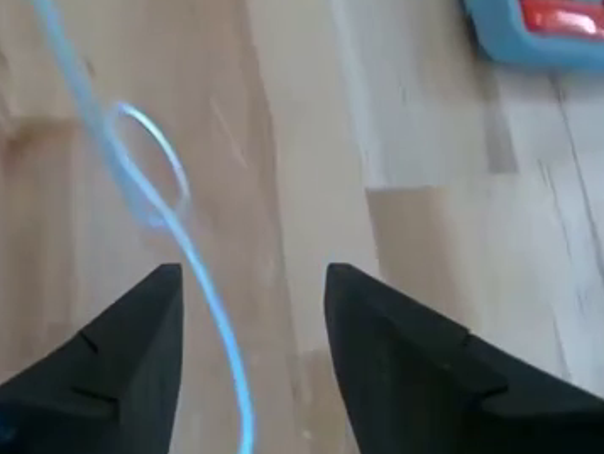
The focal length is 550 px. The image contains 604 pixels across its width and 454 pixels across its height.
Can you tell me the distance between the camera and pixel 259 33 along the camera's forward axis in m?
0.192

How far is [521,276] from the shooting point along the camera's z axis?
0.238m

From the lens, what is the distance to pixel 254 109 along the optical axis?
18.5 centimetres

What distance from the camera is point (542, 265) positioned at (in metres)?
0.246

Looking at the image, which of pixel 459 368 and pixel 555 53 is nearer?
pixel 459 368

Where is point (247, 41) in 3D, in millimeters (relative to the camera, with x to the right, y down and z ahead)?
(-19, -65, 189)

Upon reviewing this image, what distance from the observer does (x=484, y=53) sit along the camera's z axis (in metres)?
0.256

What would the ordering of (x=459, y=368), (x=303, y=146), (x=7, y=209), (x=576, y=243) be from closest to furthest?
(x=459, y=368), (x=7, y=209), (x=303, y=146), (x=576, y=243)

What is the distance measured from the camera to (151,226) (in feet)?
0.515

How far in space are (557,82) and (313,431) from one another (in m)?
0.204

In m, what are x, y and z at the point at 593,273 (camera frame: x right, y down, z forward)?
(0.123, 0.019, 0.262)

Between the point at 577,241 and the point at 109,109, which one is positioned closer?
the point at 109,109

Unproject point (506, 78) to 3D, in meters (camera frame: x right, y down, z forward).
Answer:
(0.090, -0.067, 0.261)

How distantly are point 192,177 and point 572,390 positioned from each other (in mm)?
122

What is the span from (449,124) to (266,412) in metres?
0.138

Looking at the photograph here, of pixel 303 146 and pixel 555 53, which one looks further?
pixel 555 53

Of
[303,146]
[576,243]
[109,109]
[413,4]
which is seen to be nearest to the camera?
[109,109]

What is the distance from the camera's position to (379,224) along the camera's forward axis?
0.668ft

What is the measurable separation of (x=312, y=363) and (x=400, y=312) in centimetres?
9.8

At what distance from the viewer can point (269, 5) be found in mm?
197

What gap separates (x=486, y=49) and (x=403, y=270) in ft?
0.349

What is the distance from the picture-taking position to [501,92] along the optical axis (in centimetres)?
25.7

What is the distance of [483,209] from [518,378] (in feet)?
0.563
